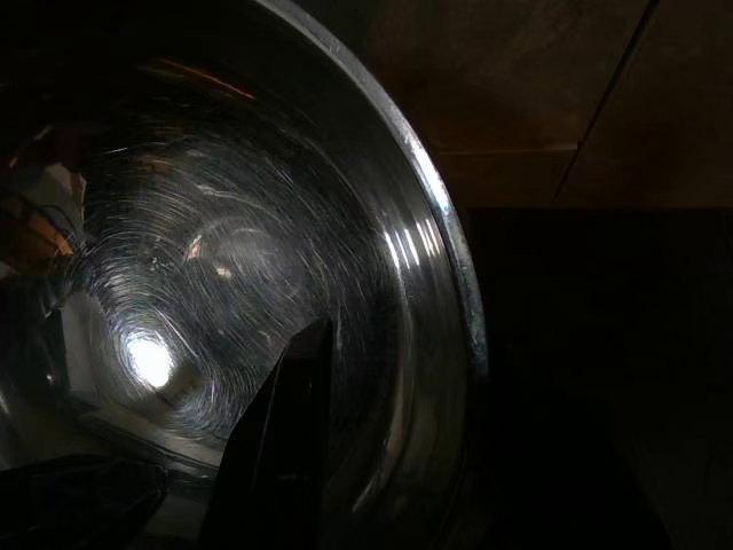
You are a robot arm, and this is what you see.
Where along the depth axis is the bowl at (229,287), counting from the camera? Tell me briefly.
12.7 cm, roughly.
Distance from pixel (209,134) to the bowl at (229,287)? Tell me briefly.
Around 4.0 cm, point to point.
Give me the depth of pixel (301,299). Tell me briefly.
12.2 cm.
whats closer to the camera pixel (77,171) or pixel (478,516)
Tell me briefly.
Looks like pixel (478,516).
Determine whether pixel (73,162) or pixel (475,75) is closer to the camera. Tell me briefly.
Pretty sure it's pixel (73,162).
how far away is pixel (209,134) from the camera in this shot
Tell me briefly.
About 11.4 cm from the camera.
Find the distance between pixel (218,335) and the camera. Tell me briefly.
Estimated at 13.0 cm.
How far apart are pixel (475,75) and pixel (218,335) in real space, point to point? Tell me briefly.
roughly 18.8 cm
